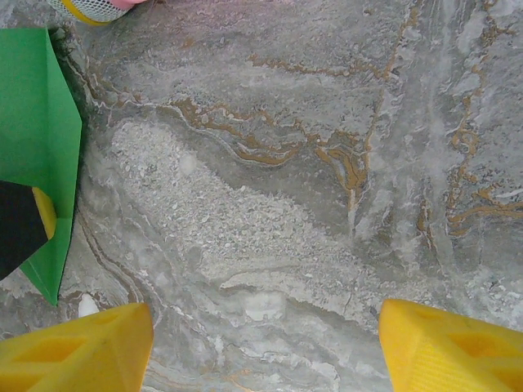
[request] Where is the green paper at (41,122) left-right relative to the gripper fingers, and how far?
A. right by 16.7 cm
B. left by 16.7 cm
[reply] B
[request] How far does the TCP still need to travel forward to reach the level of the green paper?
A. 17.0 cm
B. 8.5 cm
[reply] A
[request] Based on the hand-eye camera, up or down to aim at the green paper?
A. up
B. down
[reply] A
